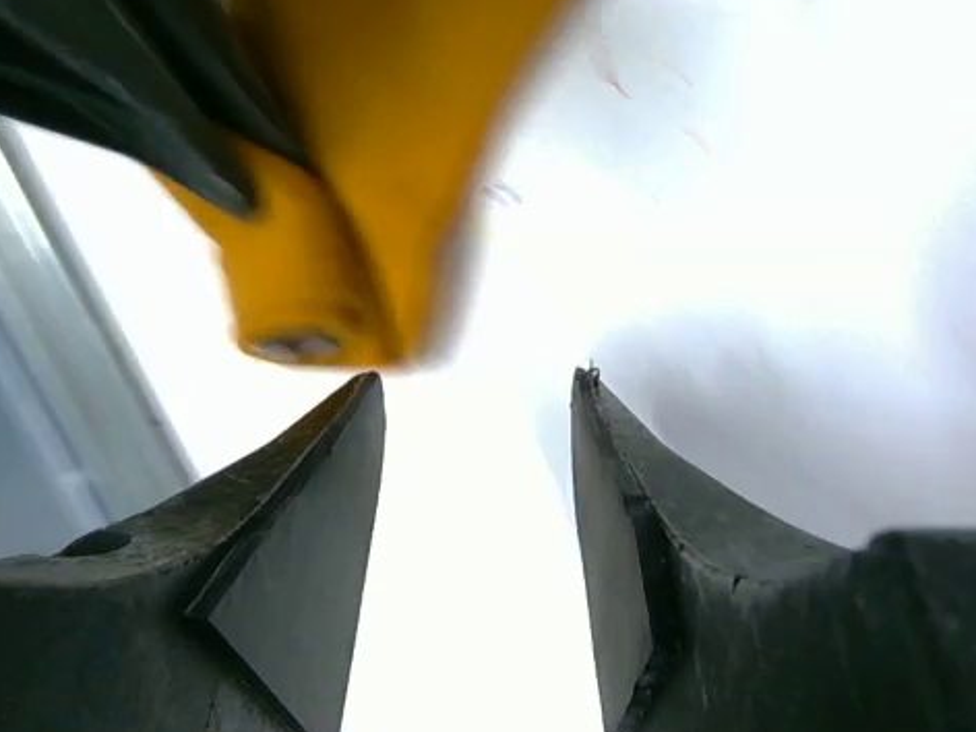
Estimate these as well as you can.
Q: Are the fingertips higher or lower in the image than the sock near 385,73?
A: Lower.
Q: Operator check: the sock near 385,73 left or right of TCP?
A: Left.
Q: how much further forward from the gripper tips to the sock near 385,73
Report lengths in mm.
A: About 71 millimeters.
